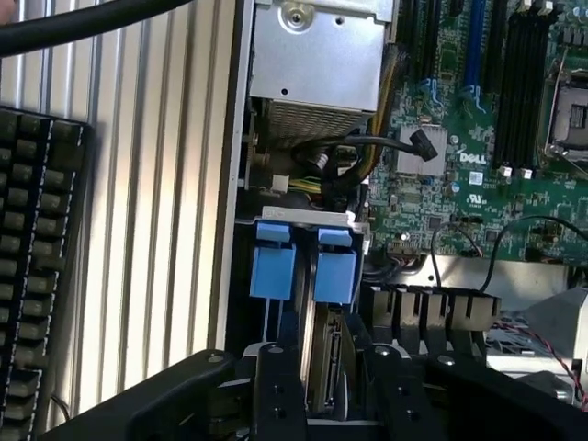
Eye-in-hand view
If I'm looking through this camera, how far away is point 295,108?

approximately 182 mm

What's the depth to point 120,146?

approximately 324 mm

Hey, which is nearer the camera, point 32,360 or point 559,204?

point 32,360

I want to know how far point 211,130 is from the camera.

approximately 331 mm

